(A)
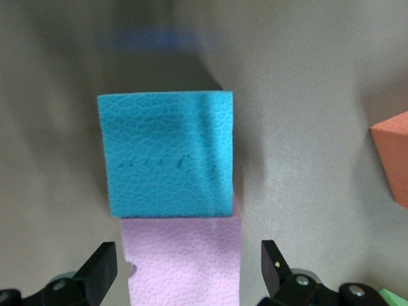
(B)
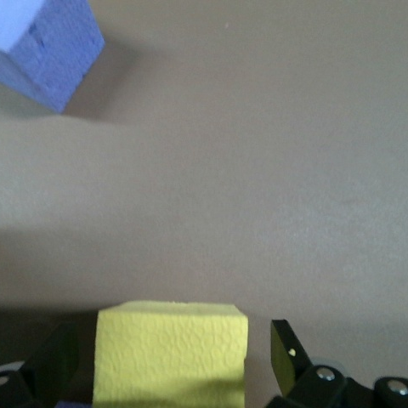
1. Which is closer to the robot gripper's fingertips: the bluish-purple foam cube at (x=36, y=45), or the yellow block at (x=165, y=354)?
the yellow block
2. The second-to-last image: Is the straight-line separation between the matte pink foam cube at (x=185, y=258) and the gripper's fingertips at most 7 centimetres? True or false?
true
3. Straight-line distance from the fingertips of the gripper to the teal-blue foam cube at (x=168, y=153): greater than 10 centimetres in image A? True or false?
false
